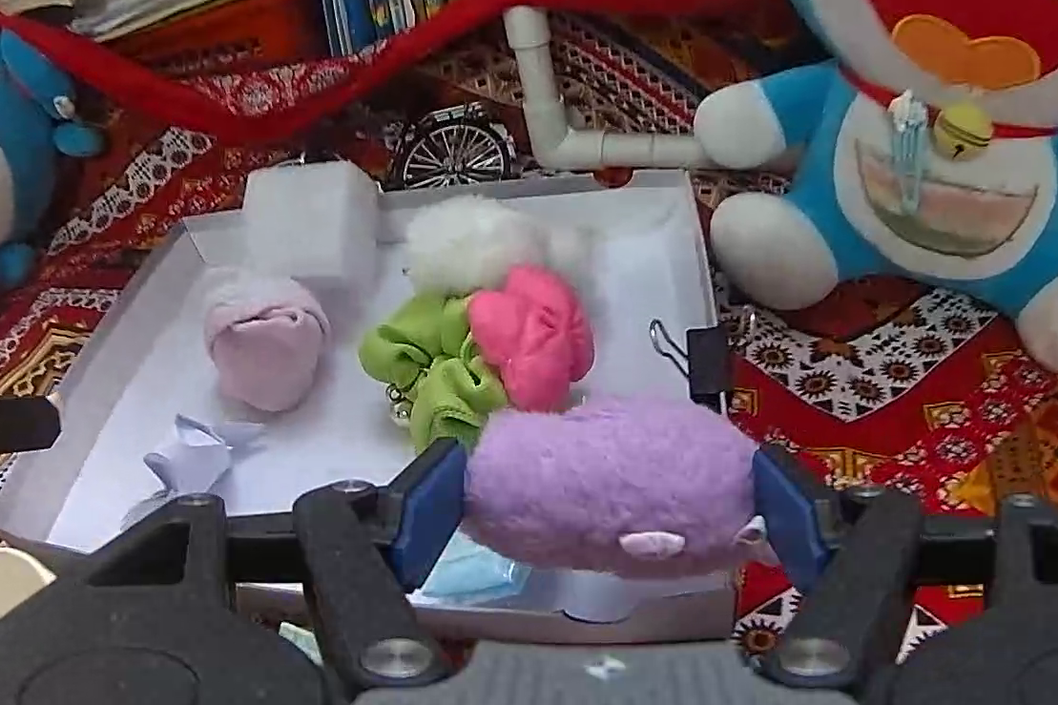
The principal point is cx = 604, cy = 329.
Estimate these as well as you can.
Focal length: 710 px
Q1. Provide the 3D position vector of the purple soft toy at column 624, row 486 in the camera's frame, axes x right, y down, z forward, in mm.
A1. (3, 38, 129)

